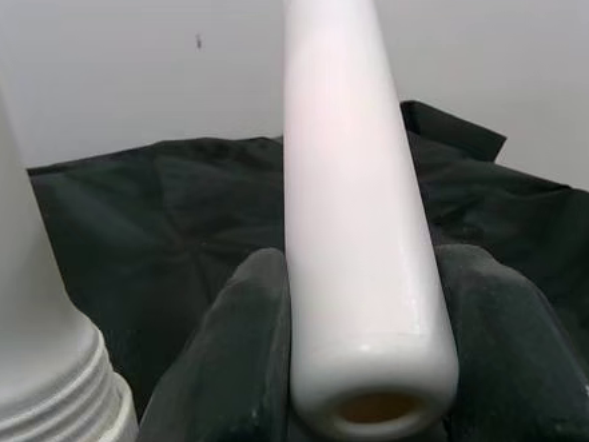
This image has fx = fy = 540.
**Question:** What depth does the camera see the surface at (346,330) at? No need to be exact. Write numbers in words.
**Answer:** three inches

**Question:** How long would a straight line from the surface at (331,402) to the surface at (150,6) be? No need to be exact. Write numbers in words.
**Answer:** twenty inches

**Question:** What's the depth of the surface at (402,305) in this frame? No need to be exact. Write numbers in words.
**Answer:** three inches

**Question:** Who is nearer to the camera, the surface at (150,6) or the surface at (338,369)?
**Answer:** the surface at (338,369)

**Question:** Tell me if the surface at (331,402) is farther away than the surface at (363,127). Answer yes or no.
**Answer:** no

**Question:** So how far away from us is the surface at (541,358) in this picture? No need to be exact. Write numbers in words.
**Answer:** two inches

